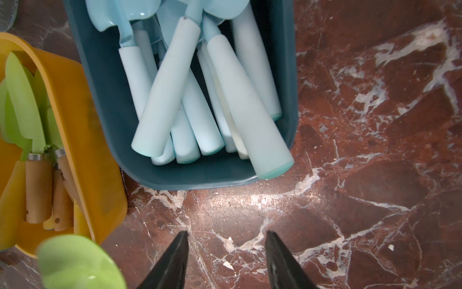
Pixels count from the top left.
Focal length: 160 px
**Question:** Which direction and how far sideways to align the fingertips with the yellow box @ [82, 125]? [centimeters] Round it.
**Answer:** left by 16 centimetres

**Question:** Which direction and how far sideways to align the fingertips with the dark blue box @ [105, 87]? [centimeters] Round it.
**Answer:** left by 12 centimetres

**Question:** How far is the dark blue box @ [105, 87] in front of your fingers, counting only the gripper's forward direction? [centimeters] Round it.
**Answer:** 10 centimetres

**Question:** Please tell me if, in the camera image, the end effector must shift up or down to be aimed at the dark blue box @ [105, 87].
**Answer:** up

**Question:** Need depth of the yellow box @ [82, 125] from the camera. [centimeters] Round it.
**Answer:** 18 centimetres

